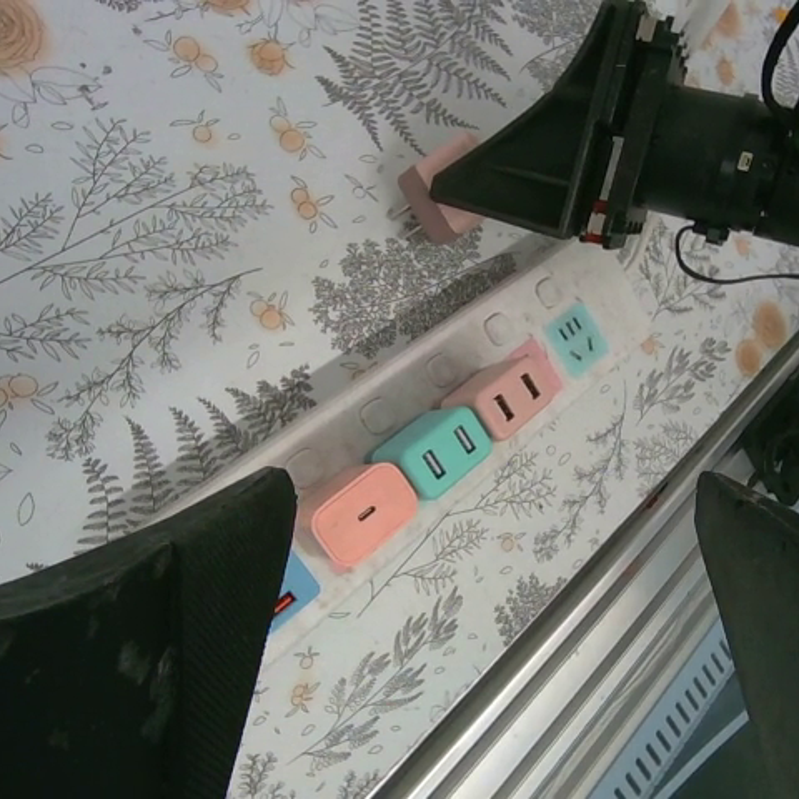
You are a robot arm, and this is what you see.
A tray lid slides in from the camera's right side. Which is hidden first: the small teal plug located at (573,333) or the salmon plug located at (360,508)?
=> the small teal plug
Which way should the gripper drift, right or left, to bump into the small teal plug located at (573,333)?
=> right
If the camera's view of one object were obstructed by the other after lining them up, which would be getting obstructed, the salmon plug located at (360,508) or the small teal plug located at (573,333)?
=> the small teal plug
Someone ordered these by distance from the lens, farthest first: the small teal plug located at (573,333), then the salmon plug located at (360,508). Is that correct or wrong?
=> correct
